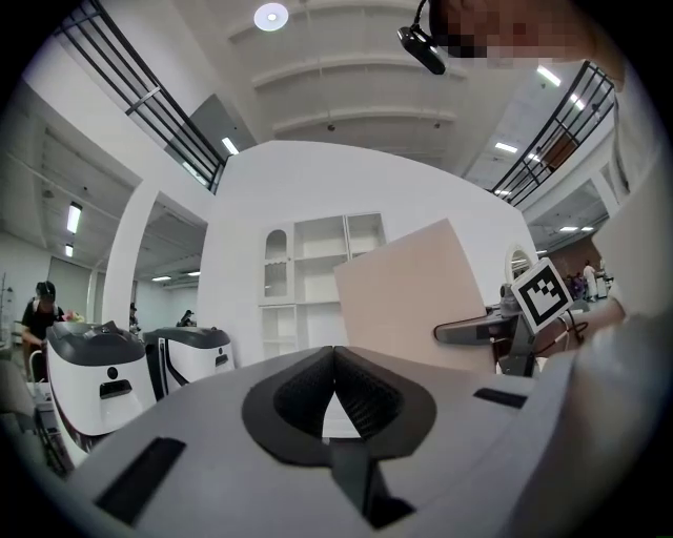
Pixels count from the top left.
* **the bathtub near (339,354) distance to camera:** Not found.
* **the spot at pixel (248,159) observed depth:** 1.82m.
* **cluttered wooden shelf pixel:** Cluttered wooden shelf not visible.
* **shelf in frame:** Yes.
